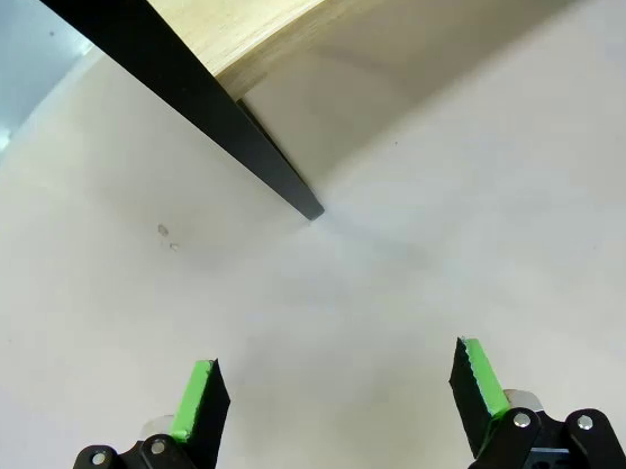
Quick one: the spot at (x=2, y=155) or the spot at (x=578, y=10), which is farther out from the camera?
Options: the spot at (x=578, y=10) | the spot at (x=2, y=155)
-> the spot at (x=2, y=155)
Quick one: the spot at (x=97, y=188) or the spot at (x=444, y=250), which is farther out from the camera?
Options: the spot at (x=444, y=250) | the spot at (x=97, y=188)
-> the spot at (x=97, y=188)
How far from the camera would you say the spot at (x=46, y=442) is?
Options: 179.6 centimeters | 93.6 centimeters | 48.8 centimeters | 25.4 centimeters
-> 25.4 centimeters
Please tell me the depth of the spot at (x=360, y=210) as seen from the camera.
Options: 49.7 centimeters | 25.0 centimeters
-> 25.0 centimeters
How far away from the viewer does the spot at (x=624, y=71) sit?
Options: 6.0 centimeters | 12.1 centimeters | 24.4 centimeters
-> 24.4 centimeters
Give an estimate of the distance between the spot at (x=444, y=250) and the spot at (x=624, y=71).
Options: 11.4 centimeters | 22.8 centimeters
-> 22.8 centimeters
